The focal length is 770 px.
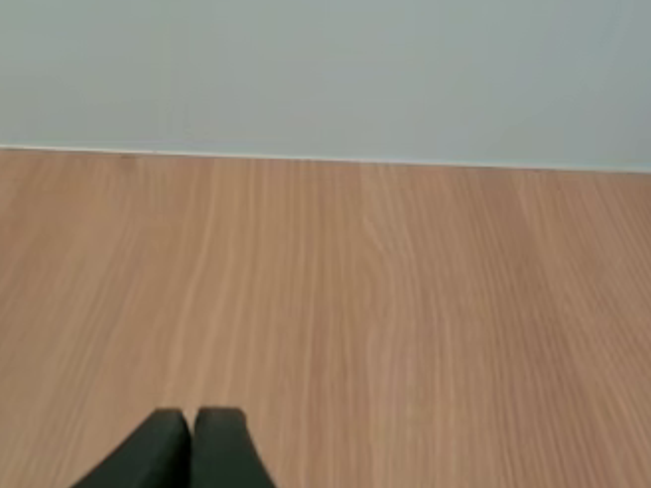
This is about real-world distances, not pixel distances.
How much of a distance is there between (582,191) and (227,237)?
0.193 m

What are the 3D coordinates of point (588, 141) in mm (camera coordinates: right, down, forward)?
(144, -56, 429)

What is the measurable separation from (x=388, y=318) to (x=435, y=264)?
1.80 inches

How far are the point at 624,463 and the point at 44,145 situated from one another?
33.8cm

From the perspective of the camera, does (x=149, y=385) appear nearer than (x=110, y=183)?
Yes

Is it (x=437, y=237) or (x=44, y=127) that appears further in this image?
(x=44, y=127)

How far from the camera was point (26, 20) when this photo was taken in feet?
1.269

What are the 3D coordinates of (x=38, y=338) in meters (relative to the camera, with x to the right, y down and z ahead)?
(-0.118, 0.039, 0.310)

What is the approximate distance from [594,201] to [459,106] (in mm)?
87

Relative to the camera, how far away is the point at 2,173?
16.21 inches

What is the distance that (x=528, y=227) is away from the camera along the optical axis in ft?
1.287

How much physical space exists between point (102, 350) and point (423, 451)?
0.434 feet

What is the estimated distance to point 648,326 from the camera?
335mm

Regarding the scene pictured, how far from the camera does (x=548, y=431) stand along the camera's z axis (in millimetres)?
286

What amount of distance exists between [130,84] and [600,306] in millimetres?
261

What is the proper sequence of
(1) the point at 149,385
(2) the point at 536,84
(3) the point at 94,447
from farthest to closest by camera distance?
(2) the point at 536,84 → (1) the point at 149,385 → (3) the point at 94,447

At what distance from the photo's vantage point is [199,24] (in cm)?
38.8

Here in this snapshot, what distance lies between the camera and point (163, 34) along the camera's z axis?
0.392 meters

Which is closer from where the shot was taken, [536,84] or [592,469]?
[592,469]

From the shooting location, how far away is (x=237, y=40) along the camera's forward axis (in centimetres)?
39.3

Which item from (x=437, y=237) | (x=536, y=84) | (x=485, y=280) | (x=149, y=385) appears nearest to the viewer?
(x=149, y=385)

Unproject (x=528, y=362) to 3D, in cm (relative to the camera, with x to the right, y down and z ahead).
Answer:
(8.1, 4.7, 31.4)

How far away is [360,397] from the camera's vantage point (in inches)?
11.59
